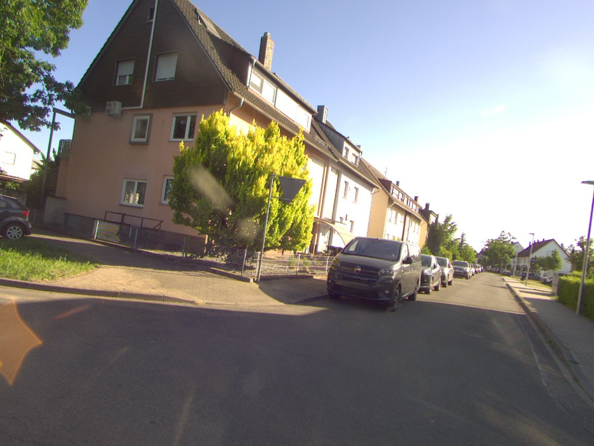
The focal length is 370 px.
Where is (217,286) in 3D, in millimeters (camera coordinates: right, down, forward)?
(-1963, 1498, 8940)

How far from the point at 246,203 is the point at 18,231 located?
771 cm

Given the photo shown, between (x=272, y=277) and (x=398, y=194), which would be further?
(x=398, y=194)

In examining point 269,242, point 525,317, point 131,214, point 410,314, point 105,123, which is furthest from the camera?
point 105,123

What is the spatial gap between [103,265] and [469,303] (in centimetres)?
1298

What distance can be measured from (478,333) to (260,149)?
7797 mm

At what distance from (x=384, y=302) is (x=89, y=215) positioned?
55.9ft

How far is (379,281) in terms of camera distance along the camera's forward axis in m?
9.14

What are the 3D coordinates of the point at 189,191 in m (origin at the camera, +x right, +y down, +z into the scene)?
(-3.47, -0.96, 11.74)

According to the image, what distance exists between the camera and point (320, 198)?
25.0 metres

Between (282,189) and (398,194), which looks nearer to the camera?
(282,189)

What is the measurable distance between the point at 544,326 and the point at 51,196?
25259 millimetres

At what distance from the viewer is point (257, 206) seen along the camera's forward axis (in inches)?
411

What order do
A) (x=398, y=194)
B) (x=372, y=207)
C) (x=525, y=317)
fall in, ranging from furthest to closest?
(x=398, y=194) > (x=372, y=207) > (x=525, y=317)

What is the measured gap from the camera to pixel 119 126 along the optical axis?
744 inches

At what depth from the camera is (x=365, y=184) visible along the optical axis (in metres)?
32.4

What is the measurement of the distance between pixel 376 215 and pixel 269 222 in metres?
31.1

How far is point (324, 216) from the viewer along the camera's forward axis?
25526mm

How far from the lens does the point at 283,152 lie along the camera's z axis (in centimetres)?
1188

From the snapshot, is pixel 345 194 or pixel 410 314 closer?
pixel 410 314

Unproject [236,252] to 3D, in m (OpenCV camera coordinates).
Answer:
(-2.01, 0.96, 12.08)

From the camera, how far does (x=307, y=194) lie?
1225cm

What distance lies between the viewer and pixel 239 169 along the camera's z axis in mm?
10746
